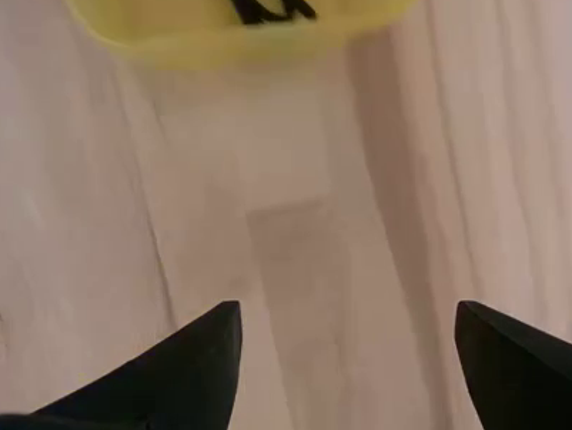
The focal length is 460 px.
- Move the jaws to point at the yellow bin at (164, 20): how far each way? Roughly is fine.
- Left by 8 cm and up by 8 cm
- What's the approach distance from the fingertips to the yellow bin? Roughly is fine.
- About 14 cm
